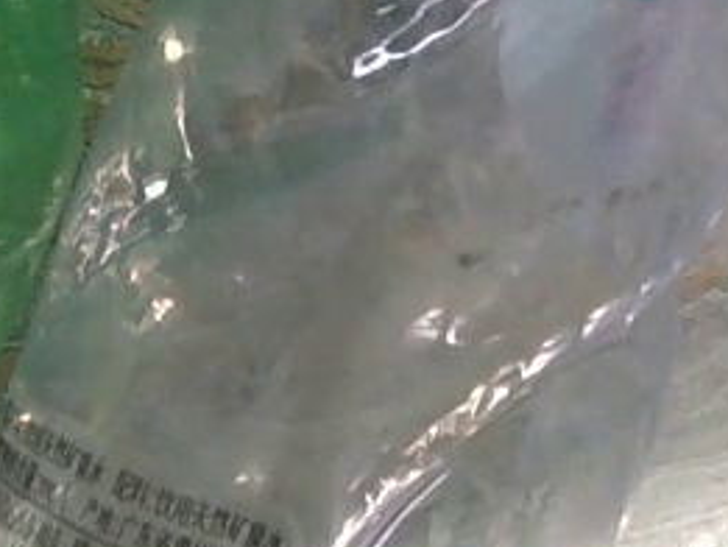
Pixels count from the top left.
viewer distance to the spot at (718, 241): 138 mm
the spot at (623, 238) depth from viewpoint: 132 mm
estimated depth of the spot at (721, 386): 138 mm
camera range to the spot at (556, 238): 124 mm
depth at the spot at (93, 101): 121 mm
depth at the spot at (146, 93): 119 mm
